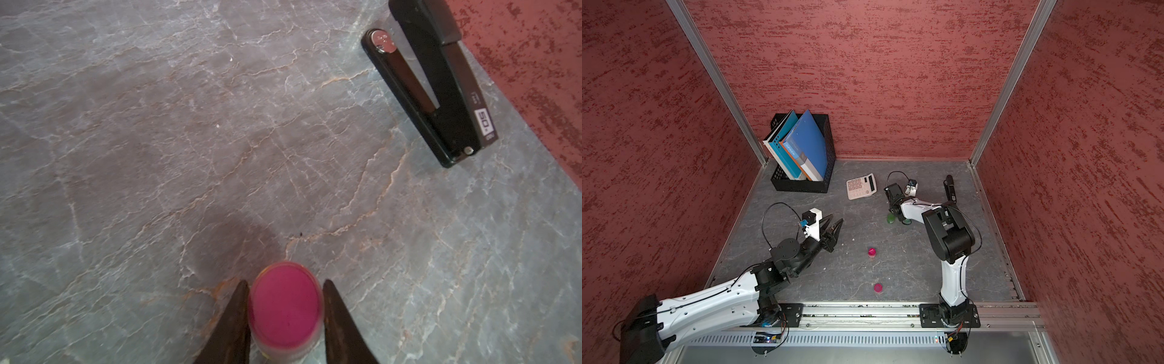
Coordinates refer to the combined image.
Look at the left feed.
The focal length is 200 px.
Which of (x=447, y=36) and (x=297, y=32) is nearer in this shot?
(x=447, y=36)

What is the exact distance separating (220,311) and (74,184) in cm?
11.0

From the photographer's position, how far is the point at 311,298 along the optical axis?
3.24 inches

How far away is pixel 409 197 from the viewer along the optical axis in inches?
6.54

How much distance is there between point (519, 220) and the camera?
7.21 inches

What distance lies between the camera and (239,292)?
8.5cm

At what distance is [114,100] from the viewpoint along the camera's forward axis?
0.14 meters

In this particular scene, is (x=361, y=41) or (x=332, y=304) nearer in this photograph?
(x=332, y=304)

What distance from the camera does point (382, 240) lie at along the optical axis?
5.85 inches

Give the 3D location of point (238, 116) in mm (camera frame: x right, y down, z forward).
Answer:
(-37, -45, 158)

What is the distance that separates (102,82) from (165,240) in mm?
115

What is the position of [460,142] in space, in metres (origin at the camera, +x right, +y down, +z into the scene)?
(0.143, -0.028, 0.168)

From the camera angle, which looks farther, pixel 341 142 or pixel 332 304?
pixel 341 142

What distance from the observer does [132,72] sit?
0.15 meters

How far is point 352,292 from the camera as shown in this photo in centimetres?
13.3

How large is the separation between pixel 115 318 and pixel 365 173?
177 millimetres

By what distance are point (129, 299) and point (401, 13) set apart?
0.27m
